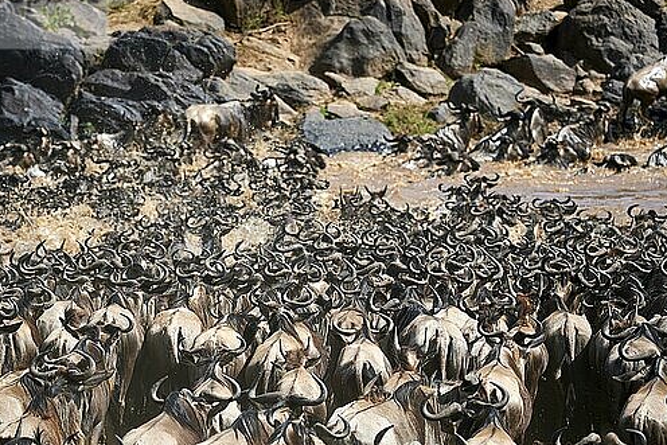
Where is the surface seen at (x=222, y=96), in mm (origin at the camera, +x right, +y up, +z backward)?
(-2123, 2419, -19308)

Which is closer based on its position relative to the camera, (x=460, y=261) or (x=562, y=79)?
(x=460, y=261)

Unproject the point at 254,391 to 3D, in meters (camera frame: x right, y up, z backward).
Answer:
(-0.41, -0.88, -5.26)

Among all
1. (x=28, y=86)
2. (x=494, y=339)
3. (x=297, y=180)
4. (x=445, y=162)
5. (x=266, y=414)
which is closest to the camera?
(x=266, y=414)

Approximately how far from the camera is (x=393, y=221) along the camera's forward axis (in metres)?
9.82

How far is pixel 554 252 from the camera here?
747 cm

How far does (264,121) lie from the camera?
17.6 metres

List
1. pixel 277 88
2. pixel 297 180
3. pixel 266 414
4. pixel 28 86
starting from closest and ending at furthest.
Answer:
1. pixel 266 414
2. pixel 297 180
3. pixel 28 86
4. pixel 277 88

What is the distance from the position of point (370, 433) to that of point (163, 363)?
1.87 m

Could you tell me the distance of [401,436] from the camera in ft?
16.3

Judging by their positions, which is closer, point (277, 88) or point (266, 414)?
point (266, 414)

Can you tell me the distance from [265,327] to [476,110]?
13.3 meters

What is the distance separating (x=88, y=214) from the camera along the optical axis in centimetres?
1156

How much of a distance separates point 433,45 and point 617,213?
13993 millimetres

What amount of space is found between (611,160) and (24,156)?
8194 mm

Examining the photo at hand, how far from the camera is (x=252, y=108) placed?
57.4 ft

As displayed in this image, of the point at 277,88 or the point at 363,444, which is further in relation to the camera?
the point at 277,88

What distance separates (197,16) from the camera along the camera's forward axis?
23.9 m

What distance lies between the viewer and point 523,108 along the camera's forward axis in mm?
17745

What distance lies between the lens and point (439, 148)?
15.2m

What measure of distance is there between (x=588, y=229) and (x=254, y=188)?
4.73 metres

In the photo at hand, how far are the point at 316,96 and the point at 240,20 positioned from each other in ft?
15.9

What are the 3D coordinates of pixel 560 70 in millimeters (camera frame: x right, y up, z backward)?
(5119, 3434, -22970)
